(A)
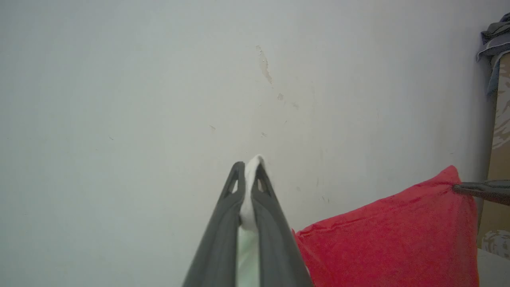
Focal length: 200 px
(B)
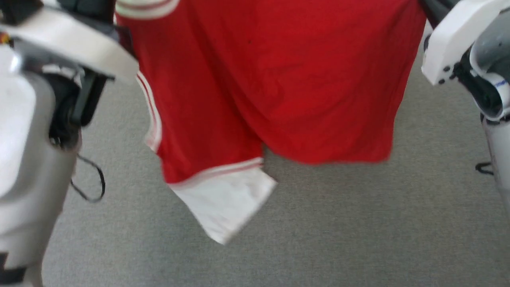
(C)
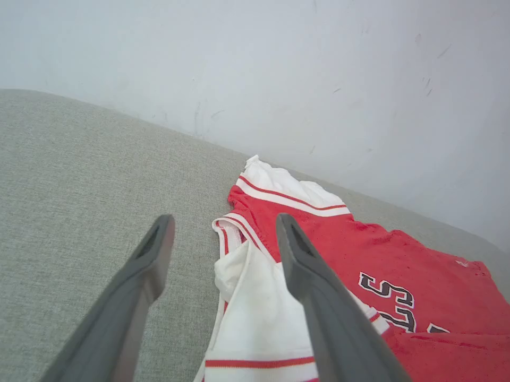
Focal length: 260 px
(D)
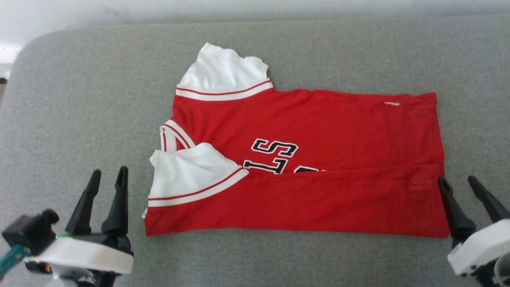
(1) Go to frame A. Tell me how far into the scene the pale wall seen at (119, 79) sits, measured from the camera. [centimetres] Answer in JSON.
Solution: {"answer_cm": 37.9}
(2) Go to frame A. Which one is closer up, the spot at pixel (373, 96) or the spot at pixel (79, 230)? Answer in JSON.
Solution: {"answer": "spot at pixel (79, 230)"}
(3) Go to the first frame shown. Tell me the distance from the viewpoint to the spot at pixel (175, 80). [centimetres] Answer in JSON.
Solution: {"answer_cm": 40.6}
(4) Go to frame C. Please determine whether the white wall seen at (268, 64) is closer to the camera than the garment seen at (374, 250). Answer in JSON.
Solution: {"answer": false}
